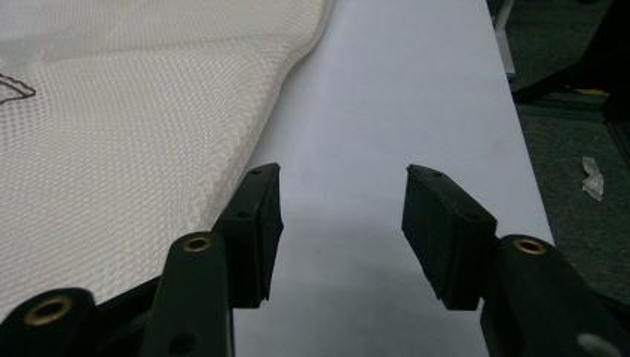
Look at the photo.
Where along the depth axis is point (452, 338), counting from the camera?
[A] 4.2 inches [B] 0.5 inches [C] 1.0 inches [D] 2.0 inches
[A]
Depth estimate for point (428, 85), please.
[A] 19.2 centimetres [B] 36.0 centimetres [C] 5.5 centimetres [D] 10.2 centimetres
[A]
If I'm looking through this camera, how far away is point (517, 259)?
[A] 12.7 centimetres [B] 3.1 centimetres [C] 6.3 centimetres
[C]
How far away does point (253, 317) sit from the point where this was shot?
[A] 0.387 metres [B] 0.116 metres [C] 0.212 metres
[B]
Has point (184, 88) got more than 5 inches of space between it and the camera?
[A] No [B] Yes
[B]
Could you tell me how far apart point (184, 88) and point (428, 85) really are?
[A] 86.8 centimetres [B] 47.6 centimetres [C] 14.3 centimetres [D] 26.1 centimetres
[C]
